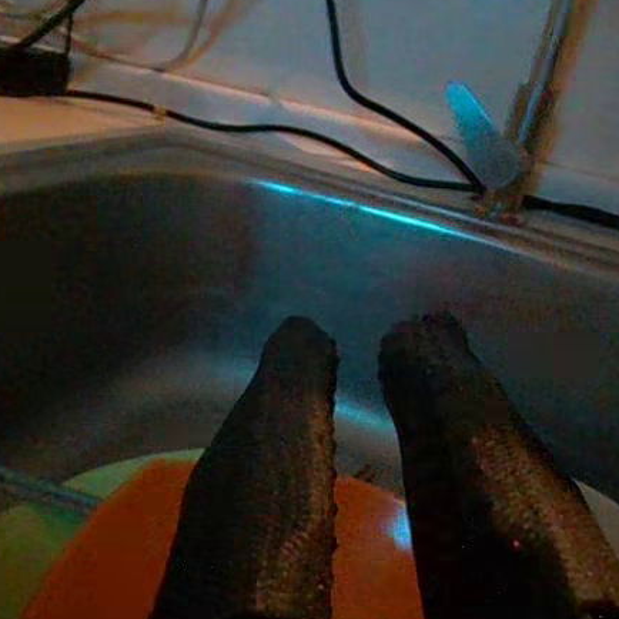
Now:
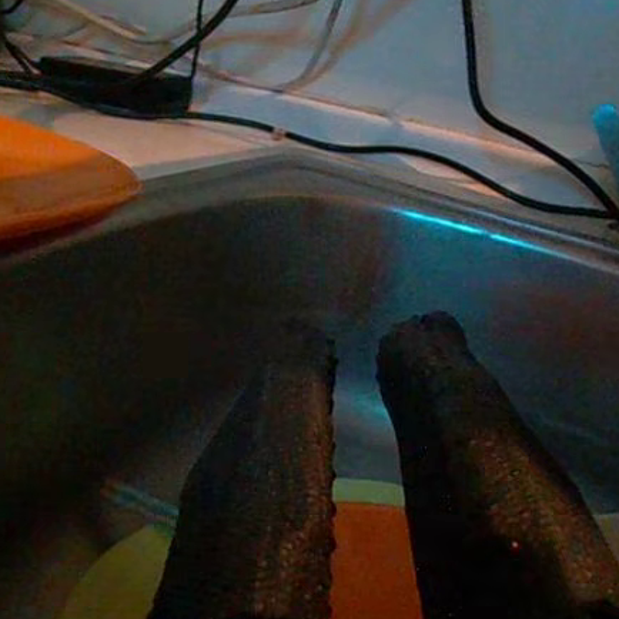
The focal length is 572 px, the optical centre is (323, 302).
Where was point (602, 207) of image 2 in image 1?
[466, 181]
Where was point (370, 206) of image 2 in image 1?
[246, 182]
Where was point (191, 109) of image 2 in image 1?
[70, 87]
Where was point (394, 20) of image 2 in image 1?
[268, 0]
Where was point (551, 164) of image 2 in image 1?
[417, 141]
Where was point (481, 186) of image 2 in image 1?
[358, 163]
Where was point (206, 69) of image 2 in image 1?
[83, 46]
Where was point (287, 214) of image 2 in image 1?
[163, 191]
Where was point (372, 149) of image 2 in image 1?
[254, 127]
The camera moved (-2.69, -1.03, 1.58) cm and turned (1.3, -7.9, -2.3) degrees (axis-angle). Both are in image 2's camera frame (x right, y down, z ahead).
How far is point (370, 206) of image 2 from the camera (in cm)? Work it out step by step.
Same point in image 1: (246, 182)
Lens distortion: small
Corrected for the turn = (246, 182) rotated by (-1.3, 7.9, 2.3) degrees = (330, 195)
Shift in x = 330 - 370 = -40 px
Pixels from centre = 330 - 323 = 7 px
Depth = (focal length * move right - pixels from centre * move ahead) / shift = (572 * (-2.69) - 7 * 1.58) / (-40) = (-1538.68 - 11.06) / (-40) = -1549.74 / (-40) = 38.7 cm
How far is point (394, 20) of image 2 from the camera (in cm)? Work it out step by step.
Same point in image 1: (268, 0)
Lens distortion: small
Corrected for the turn = (268, 0) rotated by (-1.3, 7.9, 2.3) degrees = (359, 17)
Shift in x = 359 - 394 = -35 px
Pixels from centre = 359 - 323 = 36 px
Depth = (focal length * move right - pixels from centre * move ahead) / shift = (572 * (-2.69) - 36 * 1.58) / (-35) = (-1538.68 - 56.88) / (-35) = -1595.56 / (-35) = 45.6 cm
